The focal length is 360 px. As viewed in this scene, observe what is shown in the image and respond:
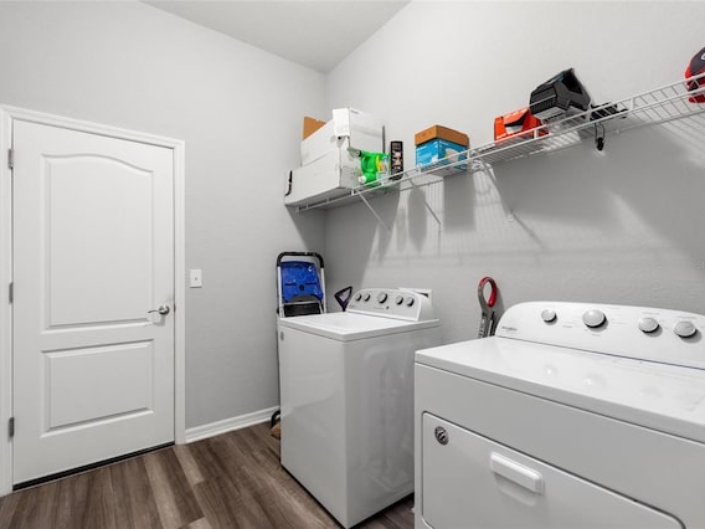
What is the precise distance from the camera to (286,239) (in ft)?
9.31

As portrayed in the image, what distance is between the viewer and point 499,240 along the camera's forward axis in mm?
1766

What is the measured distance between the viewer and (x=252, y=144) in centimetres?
269

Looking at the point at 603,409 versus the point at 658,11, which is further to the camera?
the point at 658,11

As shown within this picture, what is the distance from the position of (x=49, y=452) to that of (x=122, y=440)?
34 cm

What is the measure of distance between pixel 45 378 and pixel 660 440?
261cm

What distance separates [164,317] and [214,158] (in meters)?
1.14

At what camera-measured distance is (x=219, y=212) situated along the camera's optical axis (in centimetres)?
252

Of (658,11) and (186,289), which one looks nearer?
(658,11)

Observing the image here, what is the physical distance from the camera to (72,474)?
196 centimetres

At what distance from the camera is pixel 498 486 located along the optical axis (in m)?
0.97

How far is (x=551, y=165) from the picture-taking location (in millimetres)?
1574

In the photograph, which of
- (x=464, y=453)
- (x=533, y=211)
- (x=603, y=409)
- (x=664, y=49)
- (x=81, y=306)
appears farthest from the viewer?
(x=81, y=306)

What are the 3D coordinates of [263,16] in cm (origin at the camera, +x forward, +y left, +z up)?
(240, 60, 167)

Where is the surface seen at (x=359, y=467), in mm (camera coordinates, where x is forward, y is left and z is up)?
(1591, -28, -901)

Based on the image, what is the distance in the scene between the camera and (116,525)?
158cm

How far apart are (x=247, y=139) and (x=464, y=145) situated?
1.61m

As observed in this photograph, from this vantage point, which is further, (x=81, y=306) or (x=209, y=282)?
(x=209, y=282)

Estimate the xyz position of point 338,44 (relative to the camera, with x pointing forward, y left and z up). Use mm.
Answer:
(2695, 111, 1660)

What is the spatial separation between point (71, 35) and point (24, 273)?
1386mm

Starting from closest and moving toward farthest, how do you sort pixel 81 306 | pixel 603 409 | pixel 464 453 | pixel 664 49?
pixel 603 409, pixel 464 453, pixel 664 49, pixel 81 306

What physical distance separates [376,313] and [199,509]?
130 centimetres

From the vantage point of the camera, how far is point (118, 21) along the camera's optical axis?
2180mm
